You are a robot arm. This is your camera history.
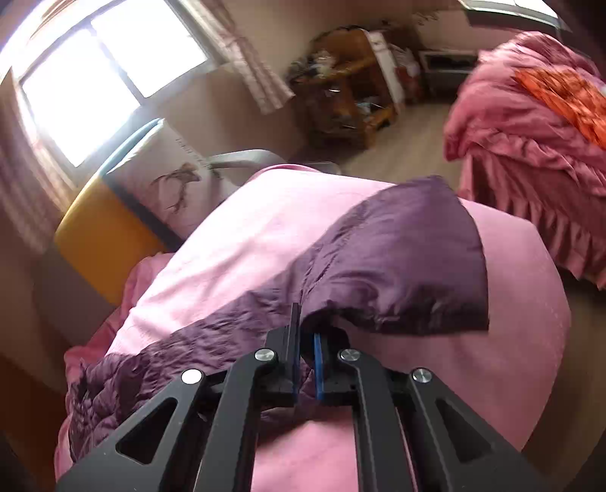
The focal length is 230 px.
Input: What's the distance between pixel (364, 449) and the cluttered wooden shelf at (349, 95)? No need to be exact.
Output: About 1555 millimeters
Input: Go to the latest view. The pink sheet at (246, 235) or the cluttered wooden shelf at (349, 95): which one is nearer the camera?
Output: The pink sheet
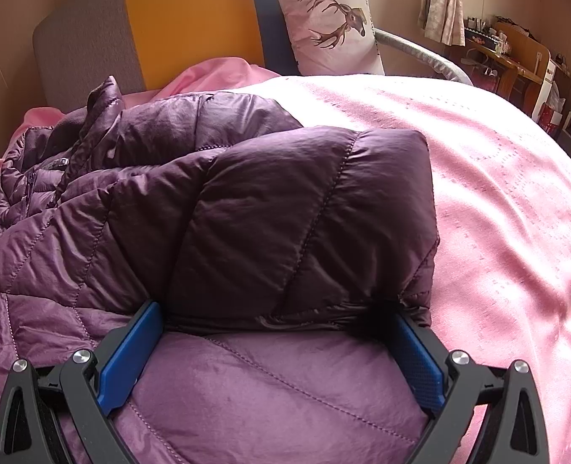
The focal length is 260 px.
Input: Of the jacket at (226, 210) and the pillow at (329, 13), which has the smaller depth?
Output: The jacket
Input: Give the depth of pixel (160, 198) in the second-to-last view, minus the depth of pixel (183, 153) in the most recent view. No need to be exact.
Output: 644 millimeters
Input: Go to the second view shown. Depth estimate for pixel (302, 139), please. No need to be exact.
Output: About 96 millimeters
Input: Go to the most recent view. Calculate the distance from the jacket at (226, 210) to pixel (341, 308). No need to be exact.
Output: About 55 millimeters
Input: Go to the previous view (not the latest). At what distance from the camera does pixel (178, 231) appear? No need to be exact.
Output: About 854 millimeters
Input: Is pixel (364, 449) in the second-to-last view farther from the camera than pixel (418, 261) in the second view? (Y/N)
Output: N
